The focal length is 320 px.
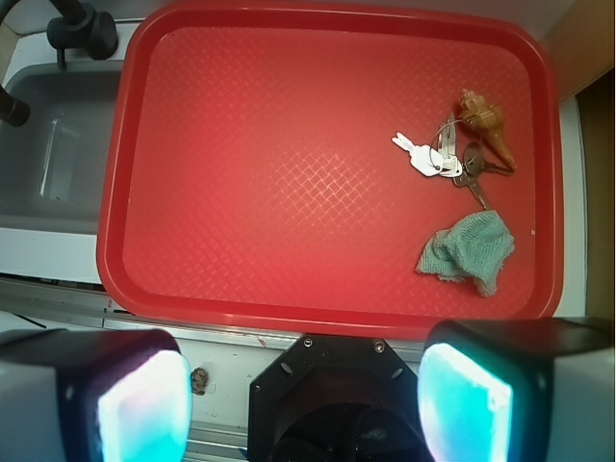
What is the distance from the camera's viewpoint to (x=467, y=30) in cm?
29.6

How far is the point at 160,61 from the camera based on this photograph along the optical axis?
31.0cm

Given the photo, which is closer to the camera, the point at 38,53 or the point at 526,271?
the point at 526,271

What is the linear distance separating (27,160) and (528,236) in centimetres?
51.4

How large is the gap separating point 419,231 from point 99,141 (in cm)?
33.0

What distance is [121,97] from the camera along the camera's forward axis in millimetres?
296

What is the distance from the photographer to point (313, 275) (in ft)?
0.931

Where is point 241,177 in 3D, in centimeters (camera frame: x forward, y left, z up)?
(29.4, 4.8, 5.4)

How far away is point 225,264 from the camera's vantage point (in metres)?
0.287

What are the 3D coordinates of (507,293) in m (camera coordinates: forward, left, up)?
(0.277, -0.195, -0.052)

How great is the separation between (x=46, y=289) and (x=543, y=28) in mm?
571

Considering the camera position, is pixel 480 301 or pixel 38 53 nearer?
pixel 480 301

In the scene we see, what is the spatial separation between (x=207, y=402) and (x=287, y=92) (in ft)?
0.979

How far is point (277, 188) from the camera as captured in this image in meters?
0.292

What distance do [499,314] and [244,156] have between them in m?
0.273

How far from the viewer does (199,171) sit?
11.68 inches

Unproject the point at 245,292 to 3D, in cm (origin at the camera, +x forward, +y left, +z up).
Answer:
(28.4, 4.2, -5.1)

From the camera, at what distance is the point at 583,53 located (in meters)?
0.247

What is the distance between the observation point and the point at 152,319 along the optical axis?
0.960ft

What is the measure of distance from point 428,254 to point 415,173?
7.6cm
